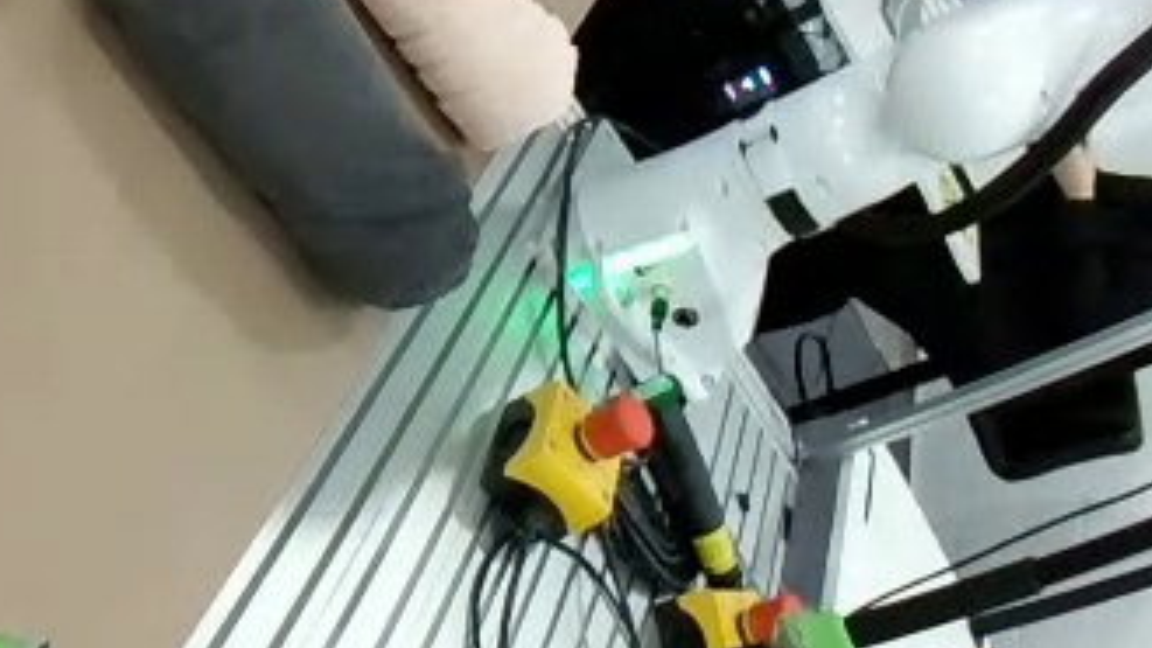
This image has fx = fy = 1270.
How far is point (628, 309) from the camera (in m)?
1.025
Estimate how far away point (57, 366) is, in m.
0.427
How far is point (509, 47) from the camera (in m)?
0.639
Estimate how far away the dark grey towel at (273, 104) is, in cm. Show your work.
Actual size ≈ 7.5 cm
Opposite edges: (218, 151), (361, 32)
Size in pixels = √((361 − 218)² + (151 − 32)²) = 186 px
Distance from the camera = focal length × actual size / size in pixels = 1270 × 7.5 / 186 = 51.2 cm
